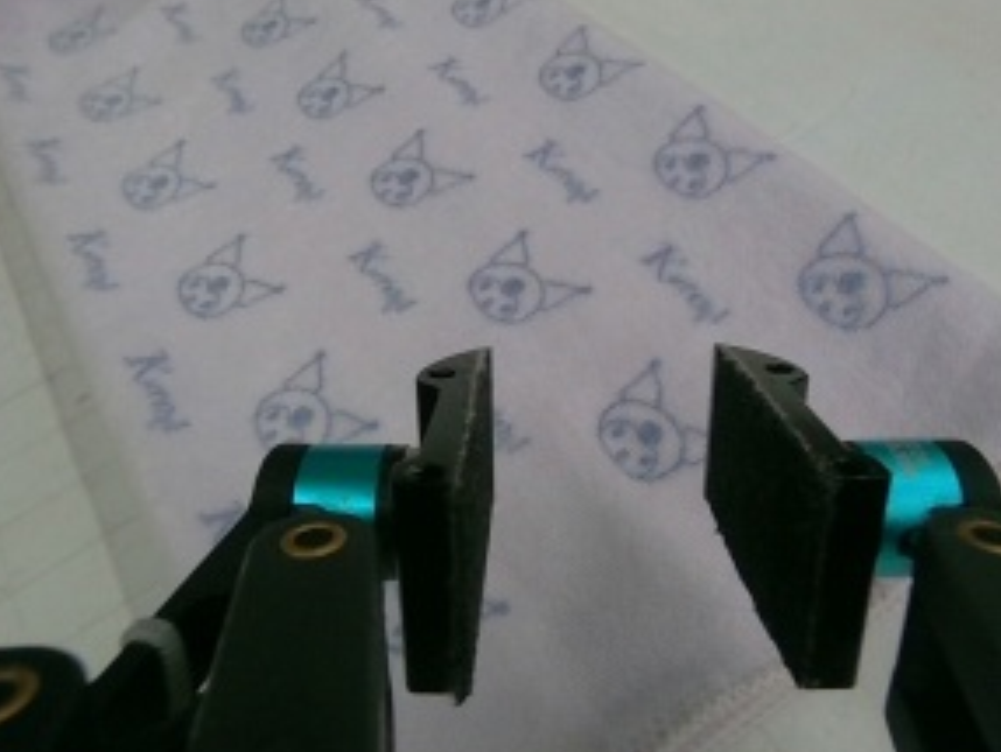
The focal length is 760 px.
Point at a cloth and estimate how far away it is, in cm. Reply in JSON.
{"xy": [362, 173], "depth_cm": 23.9}
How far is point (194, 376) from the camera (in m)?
0.202
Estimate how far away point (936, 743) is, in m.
0.067
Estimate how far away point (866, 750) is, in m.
0.137
